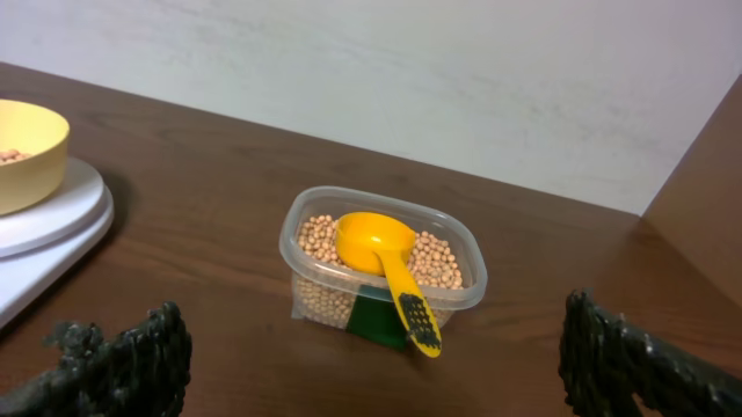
Query: Ignoring left-right and up-down, how far ahead of the fingers along the tool axis is the small round pale yellow bowl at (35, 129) (cm)?
Result: 22.7
Query: Ignoring left-right and up-down, how far ahead of the fingers along the tool axis is the bright yellow plastic scoop (cm)?
Result: 21.6
Query: To grab the small round pale yellow bowl, do I steer left or right?
Result: left
Query: How far must I translate sideways so my jaws align with the bright yellow plastic scoop (cm)? Use signs: + is left.
Result: -0.7
Query: in gripper frame, up/down to the small round pale yellow bowl (cm)? Positive means up.
Result: +0.3
